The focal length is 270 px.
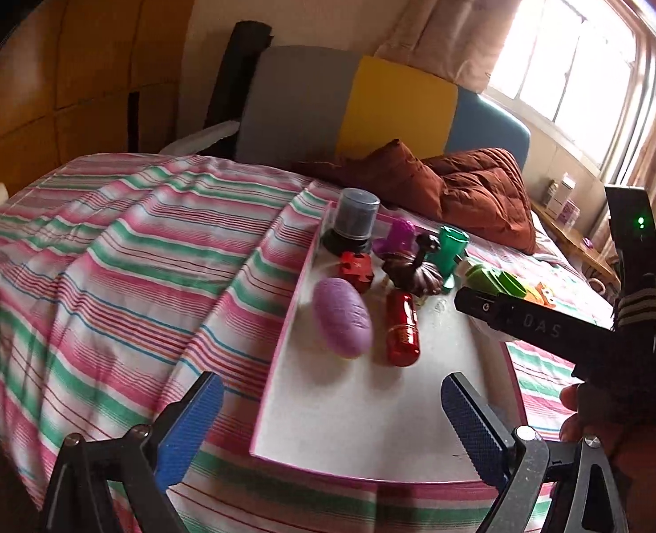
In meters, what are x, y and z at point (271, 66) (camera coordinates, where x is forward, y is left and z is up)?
(0.821, 0.214, 0.772)

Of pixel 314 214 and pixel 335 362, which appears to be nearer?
pixel 335 362

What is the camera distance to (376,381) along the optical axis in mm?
186

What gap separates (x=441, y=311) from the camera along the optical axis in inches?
10.41

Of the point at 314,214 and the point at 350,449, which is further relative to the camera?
the point at 314,214

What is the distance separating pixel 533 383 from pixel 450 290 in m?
0.15

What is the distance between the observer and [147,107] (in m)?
0.88

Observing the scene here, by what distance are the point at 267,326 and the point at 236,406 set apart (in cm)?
7.2

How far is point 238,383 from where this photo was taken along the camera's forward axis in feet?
0.54

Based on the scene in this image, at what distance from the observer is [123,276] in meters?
0.22

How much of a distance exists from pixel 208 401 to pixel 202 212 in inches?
11.50

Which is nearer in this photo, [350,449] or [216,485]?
[216,485]

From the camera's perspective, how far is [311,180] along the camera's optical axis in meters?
0.47

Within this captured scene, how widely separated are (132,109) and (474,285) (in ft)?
4.24

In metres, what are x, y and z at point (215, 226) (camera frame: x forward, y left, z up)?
(0.307, 0.135, 0.050)

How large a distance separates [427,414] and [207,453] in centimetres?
15.3

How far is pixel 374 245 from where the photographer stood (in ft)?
1.09

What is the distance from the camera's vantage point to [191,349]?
162 millimetres

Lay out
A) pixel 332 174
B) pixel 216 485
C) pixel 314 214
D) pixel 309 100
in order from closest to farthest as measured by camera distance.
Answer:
pixel 216 485
pixel 314 214
pixel 332 174
pixel 309 100

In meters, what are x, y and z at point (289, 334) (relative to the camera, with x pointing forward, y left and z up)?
(0.202, 0.029, -0.052)

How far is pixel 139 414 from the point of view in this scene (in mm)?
126

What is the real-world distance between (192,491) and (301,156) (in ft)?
3.30

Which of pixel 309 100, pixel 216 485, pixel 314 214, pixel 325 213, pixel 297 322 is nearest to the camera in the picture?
pixel 216 485
